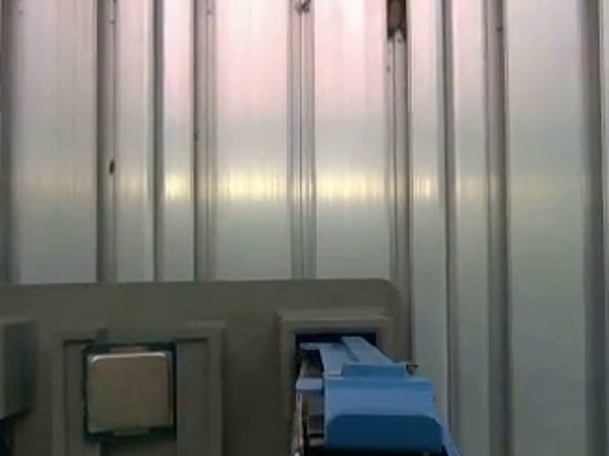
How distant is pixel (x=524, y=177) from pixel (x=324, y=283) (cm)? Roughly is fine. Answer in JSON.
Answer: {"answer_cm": 9}
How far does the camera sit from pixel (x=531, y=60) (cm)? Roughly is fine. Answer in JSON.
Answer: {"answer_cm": 31}
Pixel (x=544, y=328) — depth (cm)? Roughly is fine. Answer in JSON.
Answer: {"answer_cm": 30}
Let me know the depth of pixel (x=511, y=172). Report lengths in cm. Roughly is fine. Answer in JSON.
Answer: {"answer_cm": 31}
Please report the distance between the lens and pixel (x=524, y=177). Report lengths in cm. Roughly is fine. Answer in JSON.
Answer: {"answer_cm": 31}
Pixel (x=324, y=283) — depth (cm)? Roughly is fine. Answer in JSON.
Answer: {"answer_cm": 29}
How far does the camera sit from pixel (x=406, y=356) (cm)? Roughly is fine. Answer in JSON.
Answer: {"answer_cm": 30}
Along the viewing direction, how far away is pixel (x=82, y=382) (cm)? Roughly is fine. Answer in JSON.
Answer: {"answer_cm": 28}
